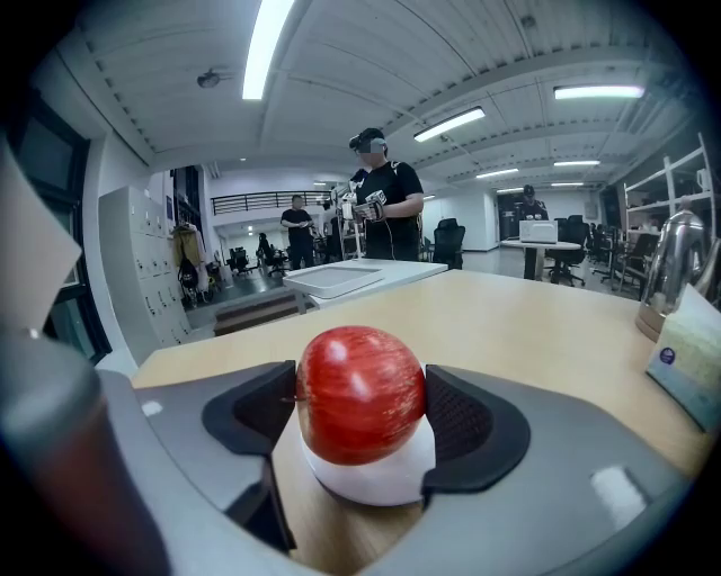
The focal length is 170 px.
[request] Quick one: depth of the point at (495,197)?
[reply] Somewhere near 4.564 m.
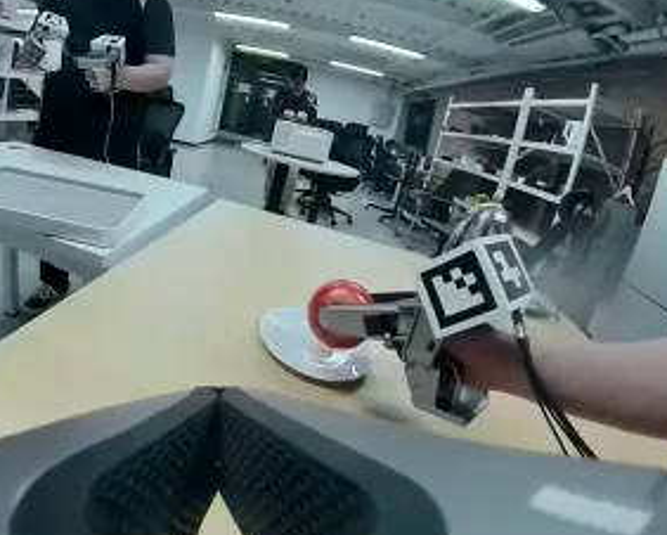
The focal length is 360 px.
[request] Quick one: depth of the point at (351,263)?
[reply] Somewhere near 0.811 m.
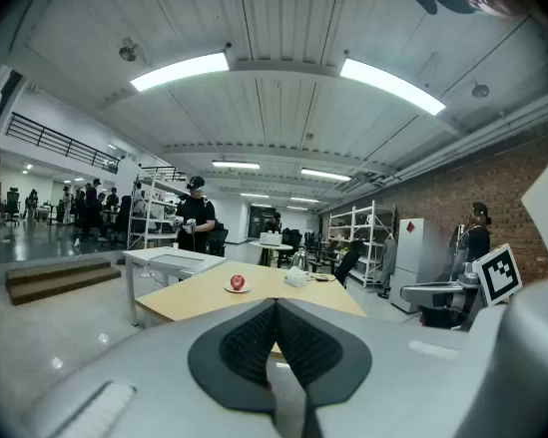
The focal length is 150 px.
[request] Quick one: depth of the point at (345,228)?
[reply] Somewhere near 4.694 m.
